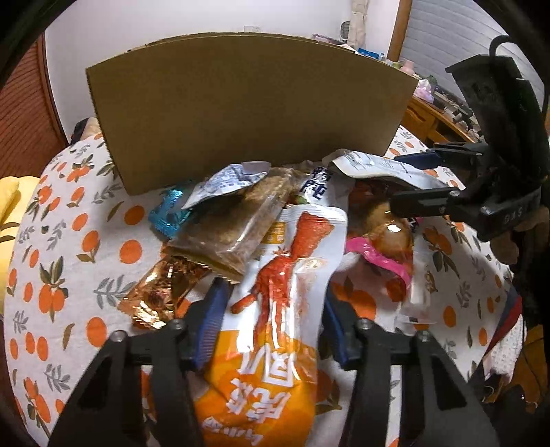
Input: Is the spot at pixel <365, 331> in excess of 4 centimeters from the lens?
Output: Yes
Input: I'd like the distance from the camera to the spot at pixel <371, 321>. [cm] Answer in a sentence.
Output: Measured from the camera, the spot at pixel <371, 321> is 7.9 centimeters away.
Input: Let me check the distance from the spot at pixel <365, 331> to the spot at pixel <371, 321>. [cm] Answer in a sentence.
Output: The straight-line distance between the spot at pixel <365, 331> and the spot at pixel <371, 321> is 0.8 centimeters.
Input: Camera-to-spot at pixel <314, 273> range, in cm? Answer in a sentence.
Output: The spot at pixel <314, 273> lies at roughly 11.2 centimeters from the camera.
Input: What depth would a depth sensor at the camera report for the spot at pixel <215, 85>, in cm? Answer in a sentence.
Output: Along the camera's viewing axis, the spot at pixel <215, 85> is 11.3 centimeters out.
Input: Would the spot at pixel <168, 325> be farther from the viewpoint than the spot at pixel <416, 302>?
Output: No
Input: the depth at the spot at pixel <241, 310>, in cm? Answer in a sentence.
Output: In camera coordinates, the spot at pixel <241, 310> has a depth of 11.1 centimeters.
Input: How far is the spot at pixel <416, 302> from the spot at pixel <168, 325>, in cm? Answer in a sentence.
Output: The direct distance between the spot at pixel <416, 302> and the spot at pixel <168, 325> works out to 15.0 centimeters.
